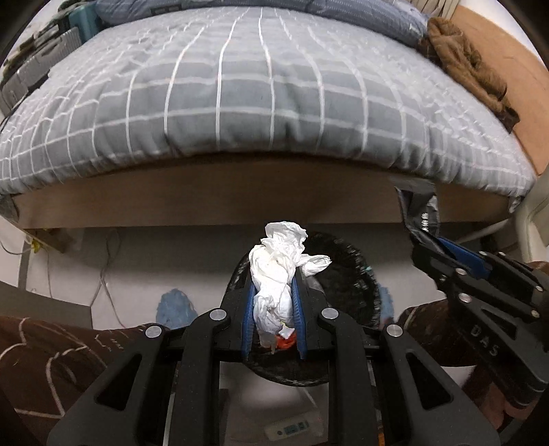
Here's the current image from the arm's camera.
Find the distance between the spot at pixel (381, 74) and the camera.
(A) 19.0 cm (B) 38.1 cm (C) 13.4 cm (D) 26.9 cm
A
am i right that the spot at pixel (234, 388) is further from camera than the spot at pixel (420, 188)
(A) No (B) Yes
B
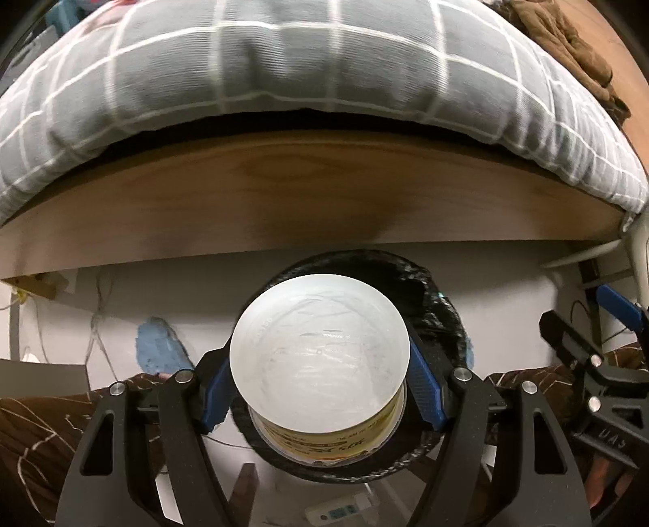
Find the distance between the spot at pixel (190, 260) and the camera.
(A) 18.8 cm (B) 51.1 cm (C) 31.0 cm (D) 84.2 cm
B
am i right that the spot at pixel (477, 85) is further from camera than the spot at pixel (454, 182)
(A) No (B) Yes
A
